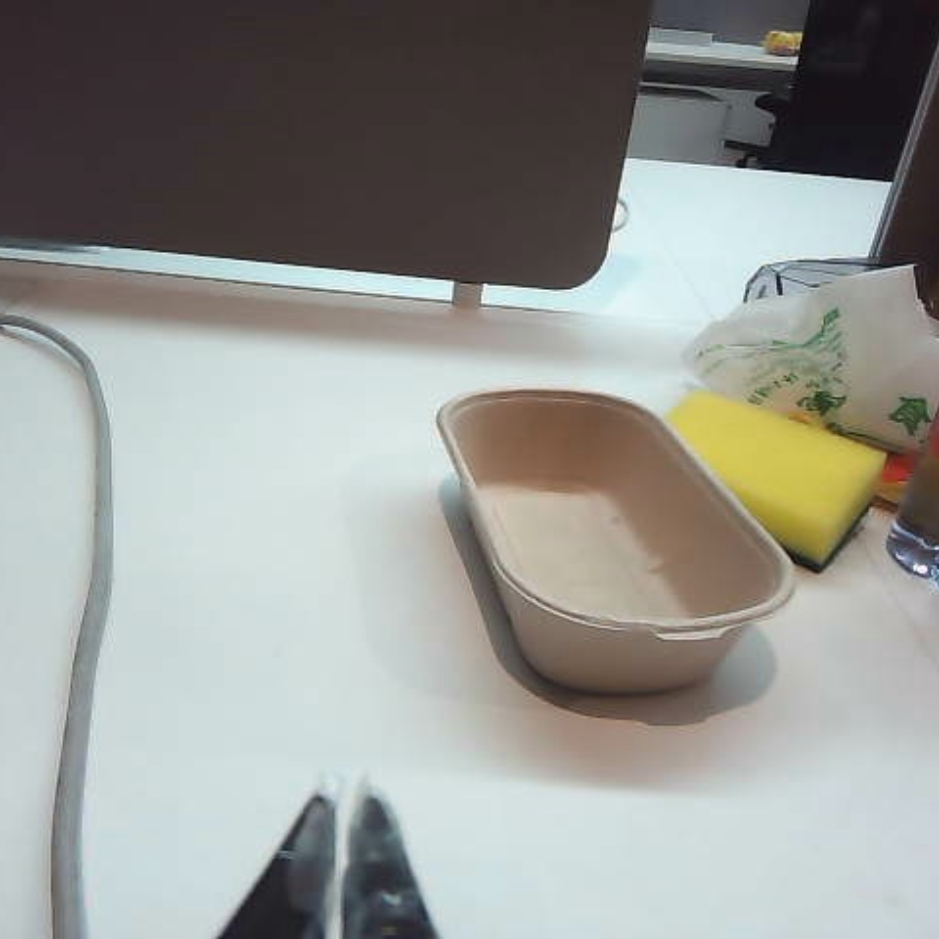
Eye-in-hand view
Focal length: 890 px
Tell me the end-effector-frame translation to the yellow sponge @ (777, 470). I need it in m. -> right: 0.183 / down: 0.095 / forward: 0.311
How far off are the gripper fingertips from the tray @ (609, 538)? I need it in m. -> 0.335
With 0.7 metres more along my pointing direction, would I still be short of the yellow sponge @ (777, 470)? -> No.
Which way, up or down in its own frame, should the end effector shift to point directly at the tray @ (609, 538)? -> down
